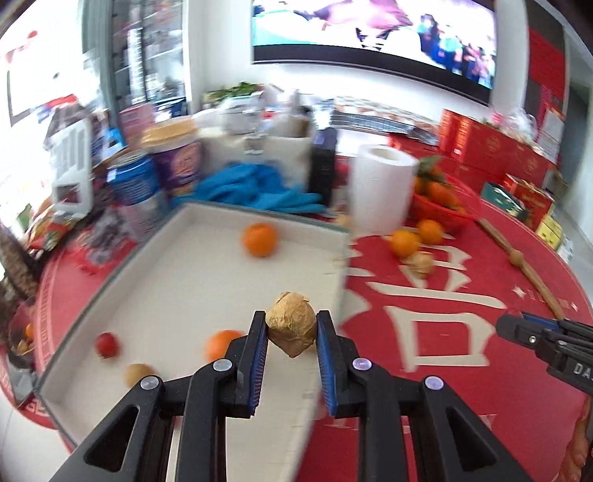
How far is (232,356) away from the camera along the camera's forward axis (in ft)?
0.267

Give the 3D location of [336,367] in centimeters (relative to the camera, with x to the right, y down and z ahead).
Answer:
(1.4, 4.3, 7.5)

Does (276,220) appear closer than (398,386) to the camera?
No

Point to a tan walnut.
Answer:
(291, 328)

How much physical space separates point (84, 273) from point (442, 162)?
158.7 cm

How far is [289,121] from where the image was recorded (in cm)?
28.2

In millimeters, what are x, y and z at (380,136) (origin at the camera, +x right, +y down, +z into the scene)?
(537, -677, 1394)

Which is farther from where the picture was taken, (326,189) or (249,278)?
(326,189)

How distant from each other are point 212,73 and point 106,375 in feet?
7.200

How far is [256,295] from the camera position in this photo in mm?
216

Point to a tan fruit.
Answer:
[138, 374]

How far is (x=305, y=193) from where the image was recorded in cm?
31.3

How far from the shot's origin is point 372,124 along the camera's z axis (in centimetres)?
135.9

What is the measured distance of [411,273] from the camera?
248mm

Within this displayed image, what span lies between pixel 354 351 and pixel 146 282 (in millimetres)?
222

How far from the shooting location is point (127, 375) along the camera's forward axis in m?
0.124

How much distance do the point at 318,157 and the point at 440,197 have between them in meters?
0.177

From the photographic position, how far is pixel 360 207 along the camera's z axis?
288mm

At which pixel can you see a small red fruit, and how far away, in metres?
(107, 344), 0.142 metres

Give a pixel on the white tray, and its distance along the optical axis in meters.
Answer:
[201, 304], 0.203 meters

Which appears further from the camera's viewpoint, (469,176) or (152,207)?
(469,176)
